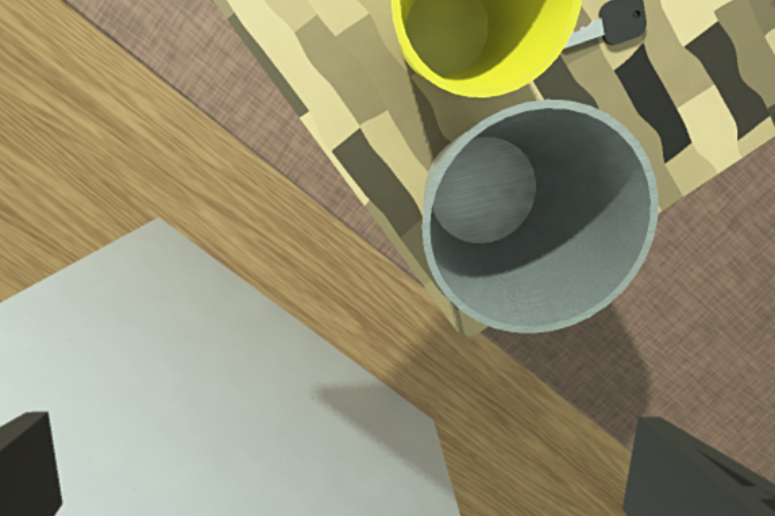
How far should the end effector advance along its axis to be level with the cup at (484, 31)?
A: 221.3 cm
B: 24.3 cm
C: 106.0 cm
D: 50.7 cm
B: 24.3 cm
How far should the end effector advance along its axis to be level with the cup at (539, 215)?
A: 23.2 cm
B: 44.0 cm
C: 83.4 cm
A: 23.2 cm
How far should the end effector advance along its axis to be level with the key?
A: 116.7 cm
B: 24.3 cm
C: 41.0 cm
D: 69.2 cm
B: 24.3 cm
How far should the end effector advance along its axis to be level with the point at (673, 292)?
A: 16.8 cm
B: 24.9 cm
B: 24.9 cm
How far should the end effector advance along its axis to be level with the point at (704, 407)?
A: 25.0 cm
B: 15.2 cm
A: 25.0 cm
